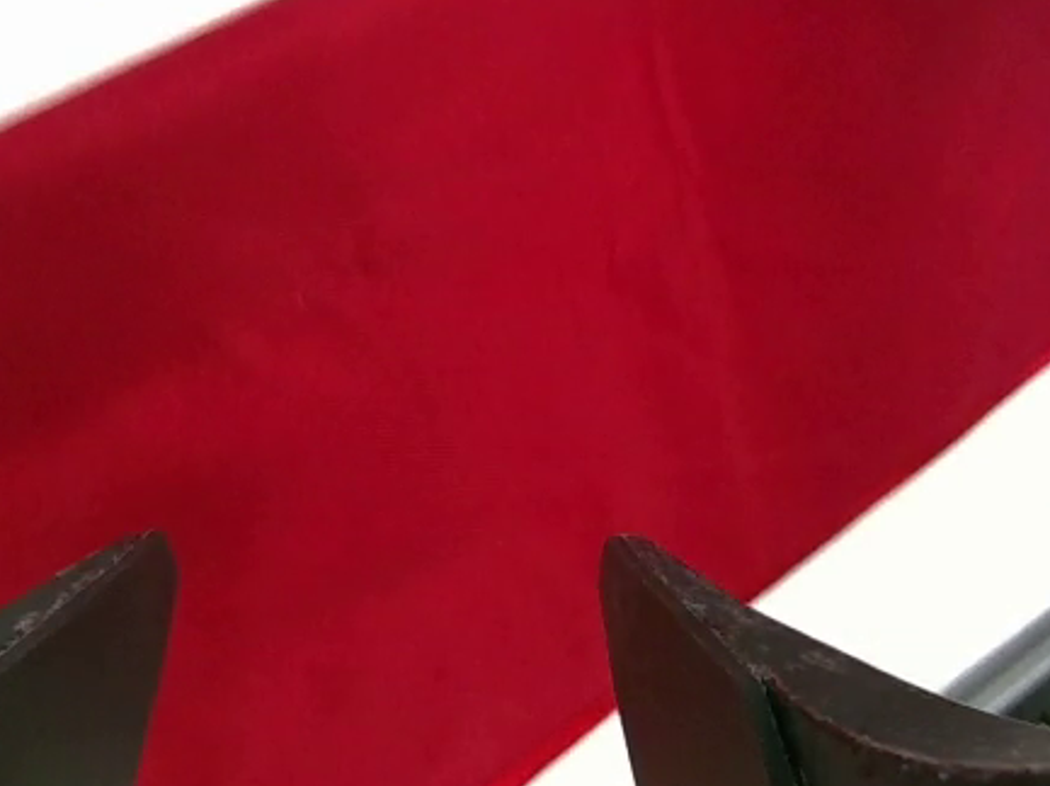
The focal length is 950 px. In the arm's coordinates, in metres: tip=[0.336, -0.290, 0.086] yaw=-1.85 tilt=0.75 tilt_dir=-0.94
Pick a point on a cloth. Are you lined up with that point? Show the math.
Cloth: pixel (440, 289)
Going straight down, the gripper lands at: (233, 433)
Offset right in the image ≈ 0.053 m
Offset up in the image ≈ 0.027 m
Image right, in the arm's axes = (cos(yaw), sin(yaw)) = (cos(-1.85), sin(-1.85)) = (-0.276, -0.961)
Image up, in the arm's axes = (-sin(yaw), cos(yaw)) = (0.961, -0.276)
Move = offset right × image right + offset up × image up = 0.053 × (-0.276, -0.961) + 0.027 × (0.961, -0.276) = (0.011, -0.058) m
Goal = tip + move = (0.336, -0.290) + (0.011, -0.058) = (0.347, -0.348) m
Distance to move = √(0.011² + (-0.058)²) = 0.059 m
Lined up (within 0.02 m)? 0.059 ≥ 0.02, so no
